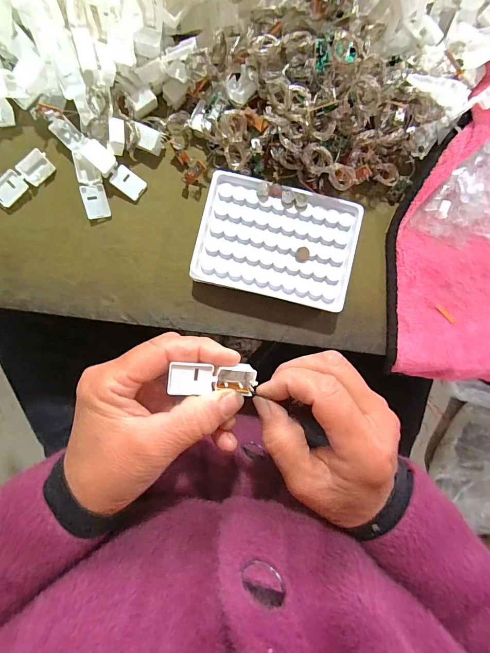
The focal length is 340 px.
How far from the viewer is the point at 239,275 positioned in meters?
0.28

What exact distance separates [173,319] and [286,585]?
0.21 m

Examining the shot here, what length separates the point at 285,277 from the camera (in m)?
0.28

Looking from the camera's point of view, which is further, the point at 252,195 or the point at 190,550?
the point at 252,195

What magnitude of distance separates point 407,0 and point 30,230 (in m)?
0.37

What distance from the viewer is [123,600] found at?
0.18 metres

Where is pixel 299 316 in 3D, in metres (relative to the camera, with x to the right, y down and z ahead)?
(0.048, -0.009, 0.300)

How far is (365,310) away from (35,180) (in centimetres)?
31.3

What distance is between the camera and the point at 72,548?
0.20m

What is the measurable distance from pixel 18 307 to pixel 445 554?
378mm

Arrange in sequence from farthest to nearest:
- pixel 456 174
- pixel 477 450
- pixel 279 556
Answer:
1. pixel 477 450
2. pixel 456 174
3. pixel 279 556

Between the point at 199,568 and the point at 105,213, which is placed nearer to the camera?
the point at 199,568

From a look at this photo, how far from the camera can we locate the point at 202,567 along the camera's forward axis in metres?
0.21

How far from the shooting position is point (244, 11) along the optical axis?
0.27 metres

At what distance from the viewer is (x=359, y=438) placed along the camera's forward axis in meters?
0.19

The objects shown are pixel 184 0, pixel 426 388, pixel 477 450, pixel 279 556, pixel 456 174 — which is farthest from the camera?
pixel 477 450

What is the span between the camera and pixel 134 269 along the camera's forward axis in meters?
0.30

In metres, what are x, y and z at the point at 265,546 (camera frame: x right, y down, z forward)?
(0.013, 0.139, 0.213)

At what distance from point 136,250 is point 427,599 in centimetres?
33.5

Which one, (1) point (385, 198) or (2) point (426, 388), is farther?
(2) point (426, 388)

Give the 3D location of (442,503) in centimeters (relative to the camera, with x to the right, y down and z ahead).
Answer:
(14.5, 13.0, 24.6)

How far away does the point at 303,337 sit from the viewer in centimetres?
30.0

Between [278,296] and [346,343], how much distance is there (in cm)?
7.6
